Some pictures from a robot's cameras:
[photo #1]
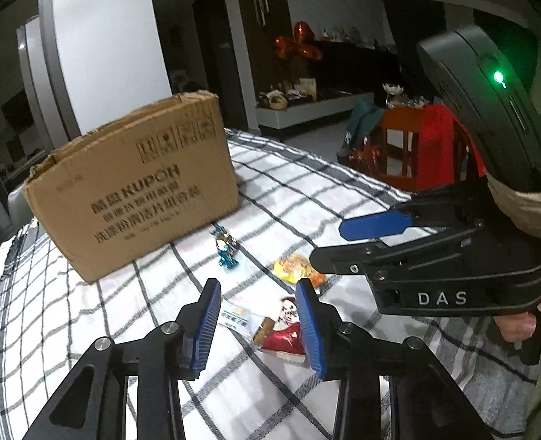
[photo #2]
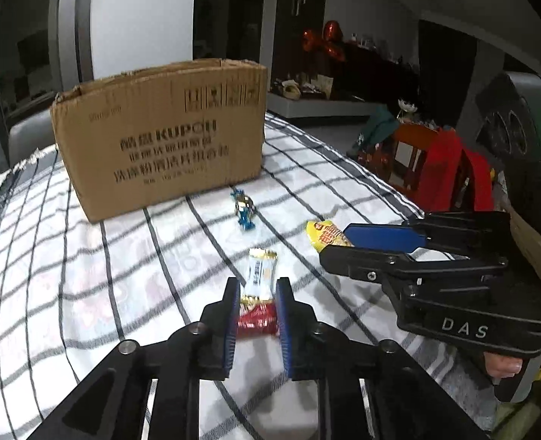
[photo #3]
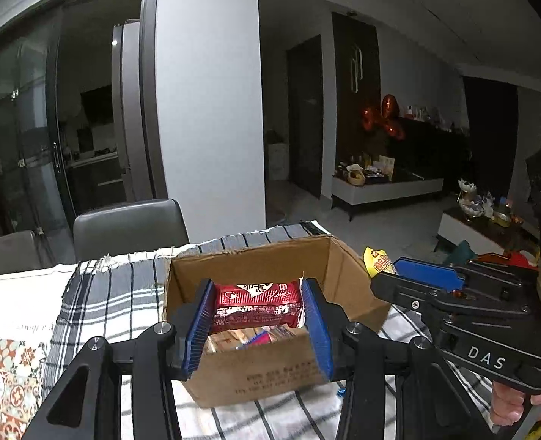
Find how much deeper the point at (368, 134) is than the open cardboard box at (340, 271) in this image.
2058 mm.

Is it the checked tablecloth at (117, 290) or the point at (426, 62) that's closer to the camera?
The checked tablecloth at (117, 290).

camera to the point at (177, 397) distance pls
227 mm.

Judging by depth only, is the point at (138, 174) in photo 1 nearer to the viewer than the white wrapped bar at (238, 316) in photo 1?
No.

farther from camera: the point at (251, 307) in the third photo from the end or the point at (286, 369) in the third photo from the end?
The point at (251, 307) in the third photo from the end.

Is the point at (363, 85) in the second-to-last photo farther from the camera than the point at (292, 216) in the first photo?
Yes.

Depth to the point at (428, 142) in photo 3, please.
2601 mm.

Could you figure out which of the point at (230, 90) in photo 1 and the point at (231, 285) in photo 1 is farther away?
The point at (230, 90) in photo 1.

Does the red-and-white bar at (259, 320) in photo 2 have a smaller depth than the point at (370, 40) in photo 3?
Yes.

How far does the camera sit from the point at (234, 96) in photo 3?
1154 mm.

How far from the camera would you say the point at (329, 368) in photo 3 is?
65 mm.

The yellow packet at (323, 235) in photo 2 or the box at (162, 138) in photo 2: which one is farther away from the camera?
The box.

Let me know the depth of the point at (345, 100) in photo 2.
2474 mm.

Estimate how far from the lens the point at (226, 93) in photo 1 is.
2757 mm.

